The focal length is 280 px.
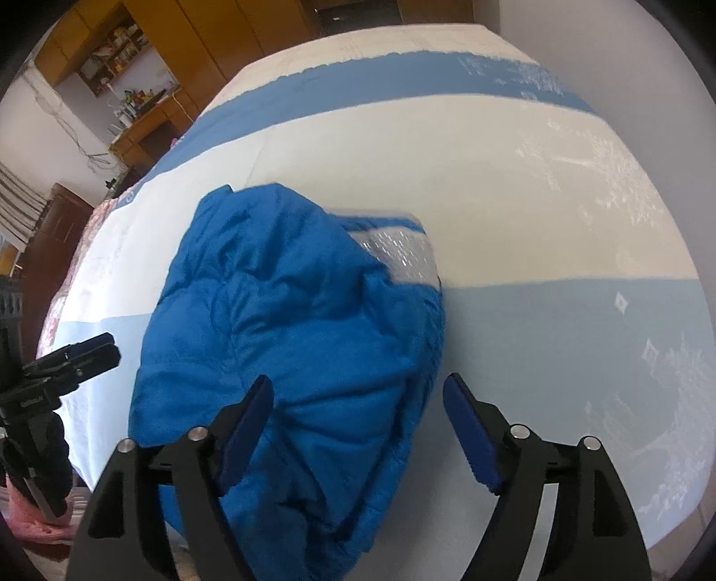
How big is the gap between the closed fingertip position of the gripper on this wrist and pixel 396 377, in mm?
18

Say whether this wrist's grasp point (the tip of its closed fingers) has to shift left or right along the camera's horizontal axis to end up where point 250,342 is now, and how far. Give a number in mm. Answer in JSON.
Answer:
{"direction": "left", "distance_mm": 62}

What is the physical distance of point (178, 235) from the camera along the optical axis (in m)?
0.318

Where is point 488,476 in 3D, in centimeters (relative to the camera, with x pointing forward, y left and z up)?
(6.1, -3.8, -5.0)

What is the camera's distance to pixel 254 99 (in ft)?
1.479

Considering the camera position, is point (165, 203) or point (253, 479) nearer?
point (253, 479)

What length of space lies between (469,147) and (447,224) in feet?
0.425

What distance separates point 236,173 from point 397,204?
24.7 centimetres

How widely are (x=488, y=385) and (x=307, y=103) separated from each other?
0.494 m

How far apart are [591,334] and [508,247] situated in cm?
11.2

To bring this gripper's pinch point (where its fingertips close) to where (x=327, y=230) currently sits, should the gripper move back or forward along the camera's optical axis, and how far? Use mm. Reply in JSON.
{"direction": "forward", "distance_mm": 38}

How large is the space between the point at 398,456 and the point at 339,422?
0.039 meters

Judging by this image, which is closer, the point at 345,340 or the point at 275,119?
the point at 345,340

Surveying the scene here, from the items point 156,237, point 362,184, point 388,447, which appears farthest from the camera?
point 156,237

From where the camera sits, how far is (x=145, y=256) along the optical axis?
324mm

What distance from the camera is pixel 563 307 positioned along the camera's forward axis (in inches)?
7.39

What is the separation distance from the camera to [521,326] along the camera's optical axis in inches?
7.55

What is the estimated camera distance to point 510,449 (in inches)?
2.50

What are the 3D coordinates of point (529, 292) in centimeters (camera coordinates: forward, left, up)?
(20.0, -14.4, 1.0)

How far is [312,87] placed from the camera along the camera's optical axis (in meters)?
0.412

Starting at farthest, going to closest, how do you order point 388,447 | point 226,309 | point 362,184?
1. point 362,184
2. point 226,309
3. point 388,447

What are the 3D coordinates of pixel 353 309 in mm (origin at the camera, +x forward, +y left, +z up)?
(158, 3, -4)

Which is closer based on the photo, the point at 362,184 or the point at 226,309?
the point at 226,309

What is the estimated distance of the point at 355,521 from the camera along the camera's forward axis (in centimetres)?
11.0

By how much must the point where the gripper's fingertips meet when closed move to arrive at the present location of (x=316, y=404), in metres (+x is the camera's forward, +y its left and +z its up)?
(-0.004, 0.021, -0.012)

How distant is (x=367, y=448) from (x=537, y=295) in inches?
7.20

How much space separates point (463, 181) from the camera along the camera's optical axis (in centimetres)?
25.4
